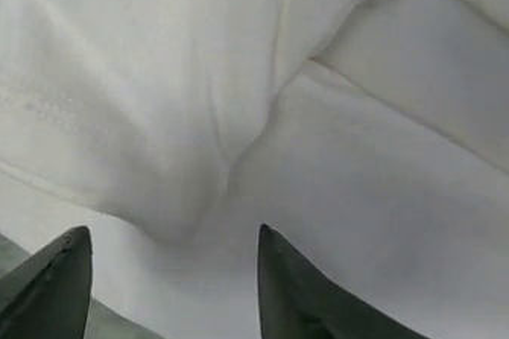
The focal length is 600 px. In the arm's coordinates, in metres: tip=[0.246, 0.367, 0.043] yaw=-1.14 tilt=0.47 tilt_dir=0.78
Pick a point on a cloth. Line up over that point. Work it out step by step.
Cloth: pixel (368, 31)
Going straight down, the gripper lands at: (188, 201)
Offset right in the picture ≈ 0.044 m
Offset up in the picture ≈ 0.049 m
Picture right, in the arm's axes = (cos(yaw), sin(yaw)) = (cos(-1.14), sin(-1.14)) = (0.418, -0.909)
Picture up, in the arm's axes = (-sin(yaw), cos(yaw)) = (0.909, 0.418)
Move = offset right * picture right + offset up * picture up = 0.044 * (0.418, -0.909) + 0.049 * (0.909, 0.418) = (0.063, -0.020) m
New position = tip + move = (0.246, 0.367) + (0.063, -0.020) = (0.309, 0.347) m
Length of the move = sqrt(0.063^2 + (-0.020)^2) = 0.066 m
Lined up before the move (within 0.02 m)? 0.066 >= 0.02, so no
